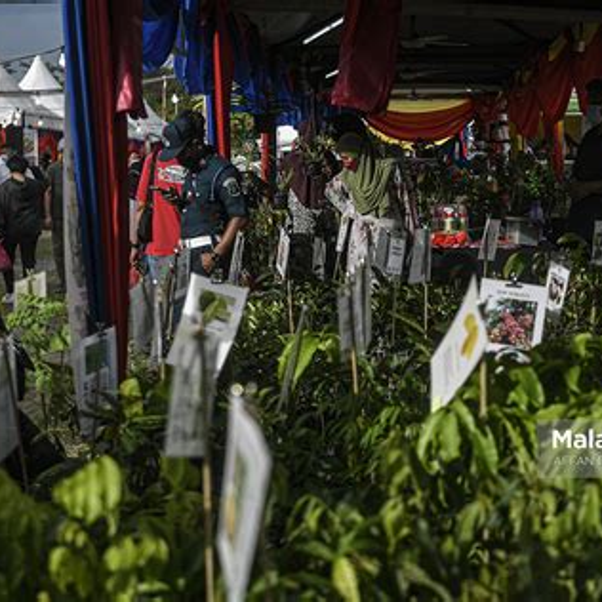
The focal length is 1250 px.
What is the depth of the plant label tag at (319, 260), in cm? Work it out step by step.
Edges: (320, 236), (317, 277)
True size ≈ 19.8 cm
Apparent size = √((320 − 317)² + (277 − 236)²) = 41 px
Distance from the camera = focal length × true size / apparent size = 1250 × 19.8 / 41 = 603.7 cm
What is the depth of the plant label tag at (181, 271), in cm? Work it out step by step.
Edges: (185, 249), (179, 300)
True size ≈ 17.9 cm
Apparent size = √((185 − 179)² + (300 − 249)²) = 51 px
Distance from the camera = focal length × true size / apparent size = 1250 × 17.9 / 51 = 438.7 cm
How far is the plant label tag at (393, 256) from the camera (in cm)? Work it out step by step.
Edges: (398, 234), (392, 279)
True size ≈ 17.0 cm
Apparent size = √((398 − 392)² + (279 − 234)²) = 45 px
Distance from the camera = focal length × true size / apparent size = 1250 × 17.0 / 45 = 472.2 cm
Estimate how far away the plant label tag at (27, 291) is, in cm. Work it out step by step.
Edges: (45, 271), (14, 309)
True size ≈ 19.5 cm
Apparent size = √((45 − 14)² + (309 − 271)²) = 49 px
Distance from the camera = focal length × true size / apparent size = 1250 × 19.5 / 49 = 497.4 cm
